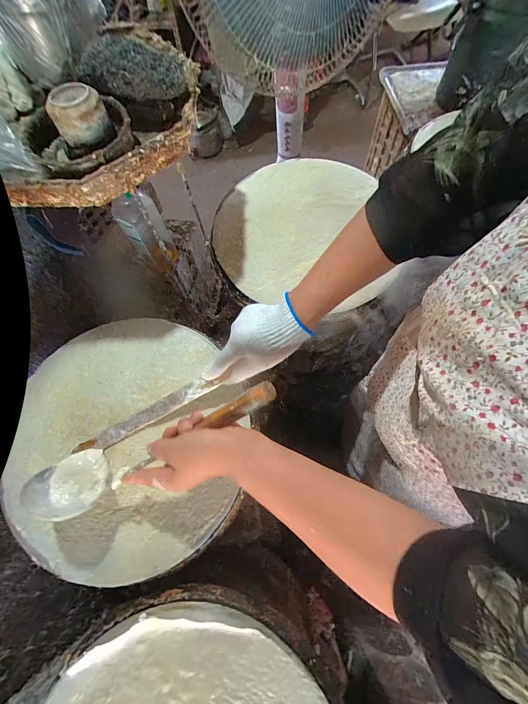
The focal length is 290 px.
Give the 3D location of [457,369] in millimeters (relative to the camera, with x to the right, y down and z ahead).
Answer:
(157, 14, 237)

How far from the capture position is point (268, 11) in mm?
500

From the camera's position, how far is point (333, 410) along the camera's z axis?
4.438 ft

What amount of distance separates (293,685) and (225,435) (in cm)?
32.3

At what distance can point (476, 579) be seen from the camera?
8.01 inches

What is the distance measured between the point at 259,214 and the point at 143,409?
1.441ft

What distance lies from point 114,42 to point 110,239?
38.2 centimetres

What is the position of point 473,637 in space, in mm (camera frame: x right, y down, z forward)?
(137, 187, 191)

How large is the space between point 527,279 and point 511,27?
0.932 m

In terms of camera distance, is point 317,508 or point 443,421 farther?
point 317,508

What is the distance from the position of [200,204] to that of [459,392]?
5.900 feet

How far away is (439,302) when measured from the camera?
262mm

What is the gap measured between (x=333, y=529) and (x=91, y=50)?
65.6 centimetres

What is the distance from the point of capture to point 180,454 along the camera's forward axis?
12.24 inches

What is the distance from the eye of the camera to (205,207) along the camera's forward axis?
171.0cm

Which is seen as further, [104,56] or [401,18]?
[401,18]

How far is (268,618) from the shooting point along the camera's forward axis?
0.385m

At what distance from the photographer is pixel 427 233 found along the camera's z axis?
12.34 inches

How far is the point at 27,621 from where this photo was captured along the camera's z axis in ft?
1.932

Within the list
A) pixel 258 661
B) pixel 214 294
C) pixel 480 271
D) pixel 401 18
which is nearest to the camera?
pixel 480 271

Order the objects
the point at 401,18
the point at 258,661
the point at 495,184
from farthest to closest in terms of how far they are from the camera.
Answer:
the point at 401,18 → the point at 258,661 → the point at 495,184

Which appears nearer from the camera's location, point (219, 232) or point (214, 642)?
point (214, 642)

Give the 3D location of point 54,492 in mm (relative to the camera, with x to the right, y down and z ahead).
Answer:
(-283, 190, 395)
